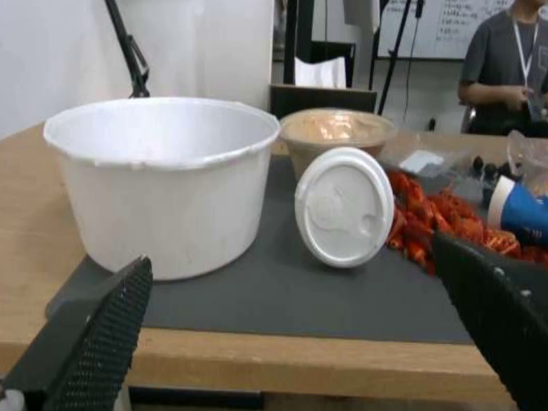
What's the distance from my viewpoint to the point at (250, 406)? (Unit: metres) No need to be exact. 1.13
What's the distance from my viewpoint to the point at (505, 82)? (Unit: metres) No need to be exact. 1.86
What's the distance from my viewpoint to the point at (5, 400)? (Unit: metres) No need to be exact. 0.06
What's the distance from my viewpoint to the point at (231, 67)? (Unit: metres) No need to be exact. 0.81
